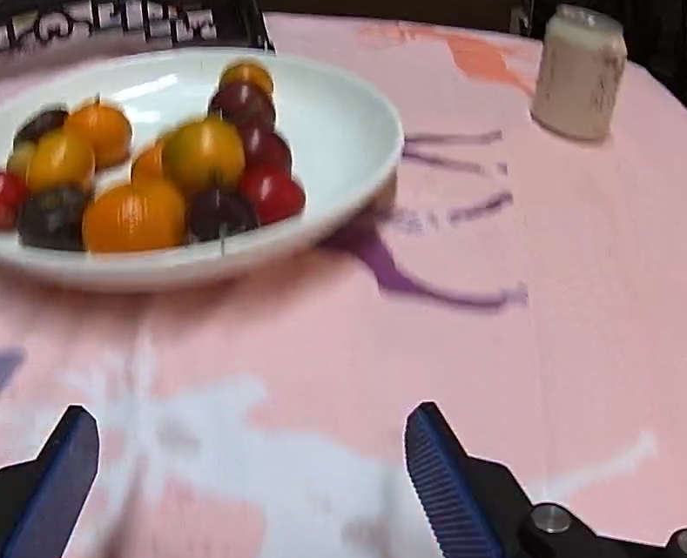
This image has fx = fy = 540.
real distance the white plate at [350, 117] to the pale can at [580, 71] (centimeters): 17
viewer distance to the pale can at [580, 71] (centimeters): 33
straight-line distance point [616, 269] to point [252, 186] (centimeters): 18
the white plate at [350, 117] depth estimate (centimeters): 31
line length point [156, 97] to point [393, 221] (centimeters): 20
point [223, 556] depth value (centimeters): 14
